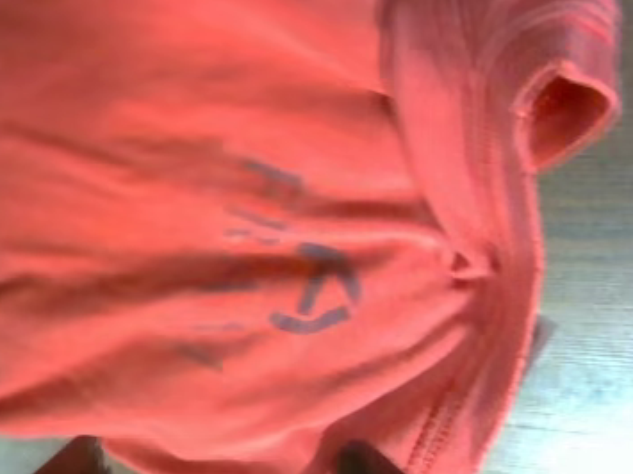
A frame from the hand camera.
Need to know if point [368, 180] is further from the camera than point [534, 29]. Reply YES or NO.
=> YES
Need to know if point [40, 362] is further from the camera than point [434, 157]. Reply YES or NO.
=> YES
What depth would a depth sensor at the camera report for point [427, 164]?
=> 0.190 meters
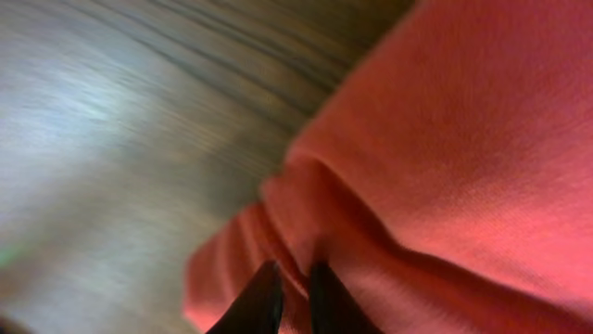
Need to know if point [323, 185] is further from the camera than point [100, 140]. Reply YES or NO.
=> NO
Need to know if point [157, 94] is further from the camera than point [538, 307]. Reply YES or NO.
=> YES
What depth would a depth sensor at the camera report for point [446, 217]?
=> 0.088 meters
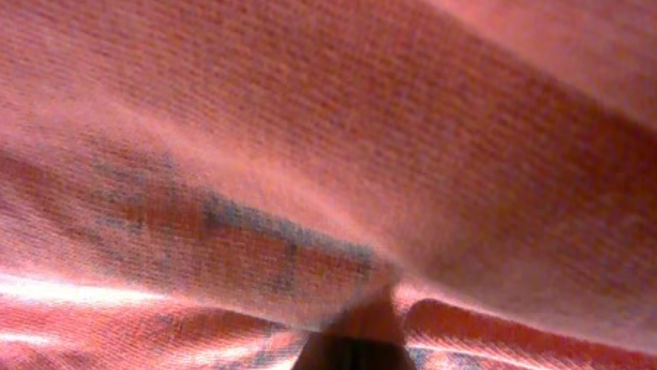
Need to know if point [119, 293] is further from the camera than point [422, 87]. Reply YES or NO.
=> YES
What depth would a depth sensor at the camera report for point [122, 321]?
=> 0.095 meters
